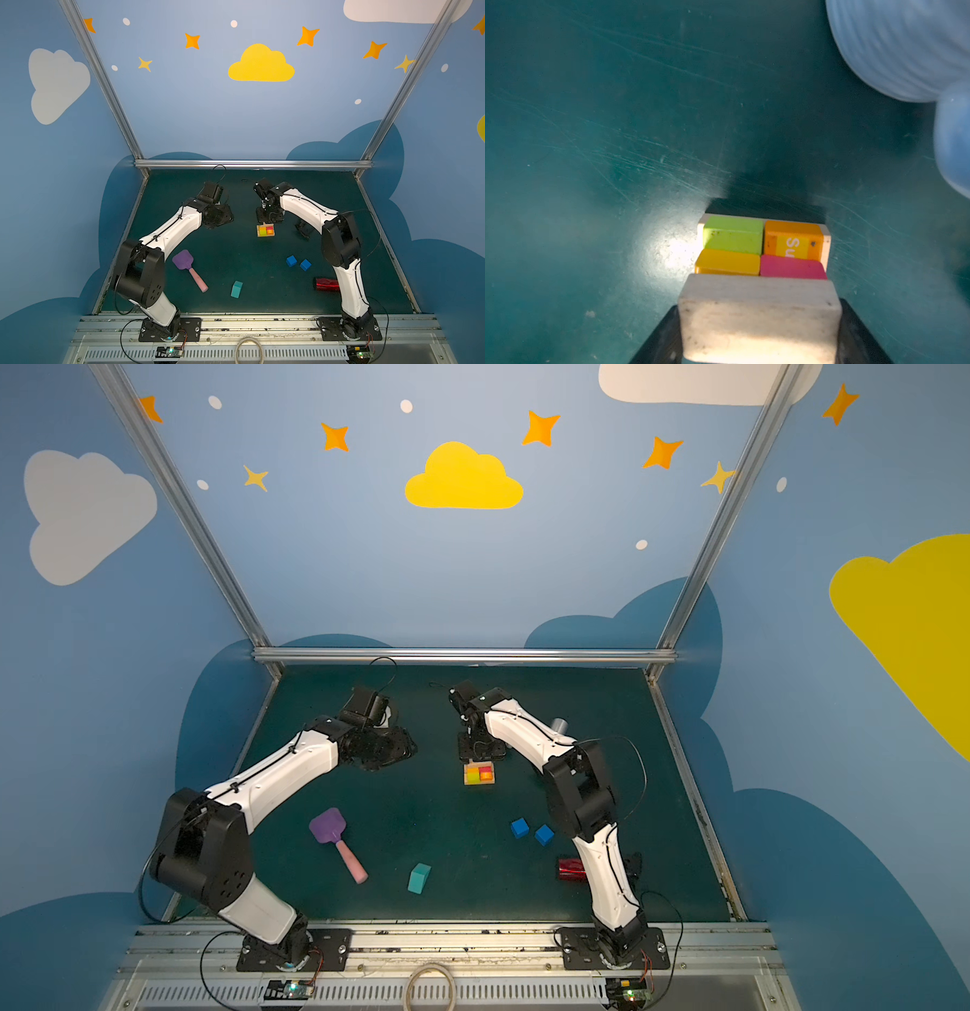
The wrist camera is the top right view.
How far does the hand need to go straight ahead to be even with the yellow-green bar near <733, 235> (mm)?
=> Approximately 29mm.
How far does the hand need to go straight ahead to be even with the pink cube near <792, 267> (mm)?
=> Approximately 18mm.
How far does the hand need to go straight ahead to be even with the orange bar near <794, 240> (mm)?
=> Approximately 27mm.
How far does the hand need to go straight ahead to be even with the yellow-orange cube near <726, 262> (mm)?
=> Approximately 20mm.
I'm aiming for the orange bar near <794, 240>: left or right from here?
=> That's right.
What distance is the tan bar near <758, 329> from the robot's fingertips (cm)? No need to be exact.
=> Estimated at 1cm.
